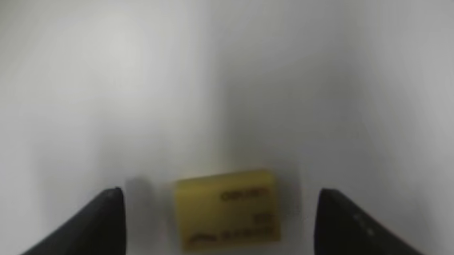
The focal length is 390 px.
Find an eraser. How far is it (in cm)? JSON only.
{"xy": [228, 209], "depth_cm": 12.3}
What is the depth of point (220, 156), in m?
0.131
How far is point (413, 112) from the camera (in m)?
0.129
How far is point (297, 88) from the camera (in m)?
0.128
